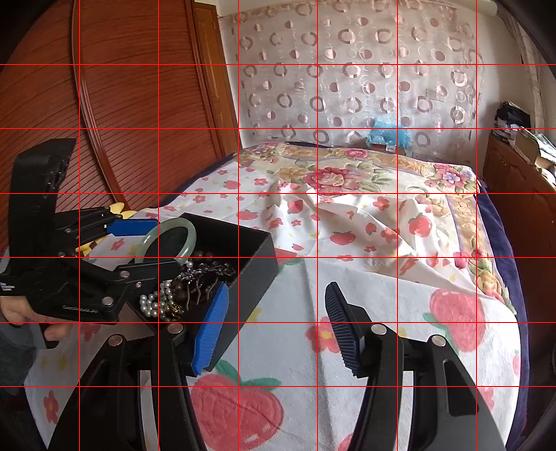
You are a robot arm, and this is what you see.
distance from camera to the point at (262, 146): 1302 mm
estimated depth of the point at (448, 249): 504 mm
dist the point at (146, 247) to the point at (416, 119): 1961 mm
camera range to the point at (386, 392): 44 mm
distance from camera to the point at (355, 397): 119 mm
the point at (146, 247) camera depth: 201 mm
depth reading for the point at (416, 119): 1314 mm
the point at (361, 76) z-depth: 1303 mm
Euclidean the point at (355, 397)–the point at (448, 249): 613 mm
